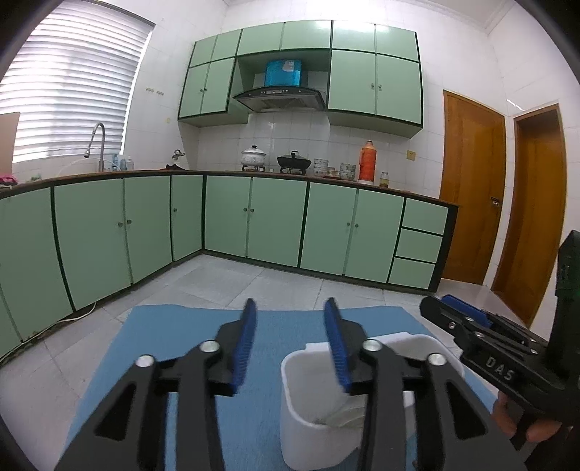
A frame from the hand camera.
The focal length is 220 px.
So is the point at (231, 341) further from the camera than 4 centimeters, would you say? (yes/no) -> yes
Nearer to camera: the point at (419, 137), or the point at (160, 346)? -> point at (160, 346)
What's the distance to the point at (462, 245) from the camera position? Give it in centimetres. Just the number. -> 184.2
Tell me the distance between the point at (160, 346) and the point at (462, 245). Give it in centimetres. Just the number. -> 257.3
Distance from the point at (103, 284) to the point at (134, 249)? Give it in centimetres. Just the number. -> 32.0
